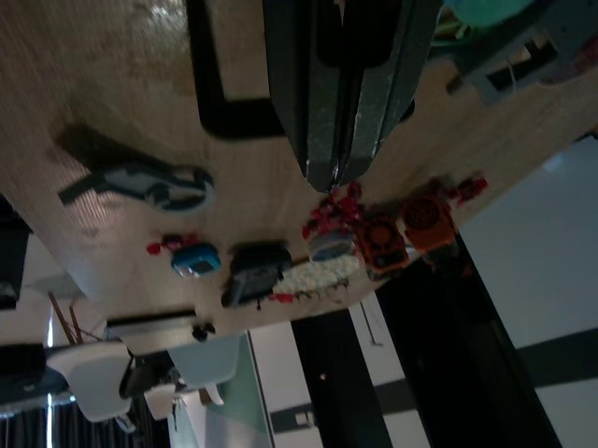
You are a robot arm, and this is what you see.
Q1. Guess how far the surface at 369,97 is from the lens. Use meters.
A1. 0.071 m

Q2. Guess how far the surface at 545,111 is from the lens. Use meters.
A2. 0.416 m

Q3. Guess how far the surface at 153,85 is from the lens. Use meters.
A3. 0.245 m

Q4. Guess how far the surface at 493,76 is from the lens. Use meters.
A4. 0.280 m

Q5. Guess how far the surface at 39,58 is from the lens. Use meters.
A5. 0.207 m

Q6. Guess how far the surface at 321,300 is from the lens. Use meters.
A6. 0.922 m

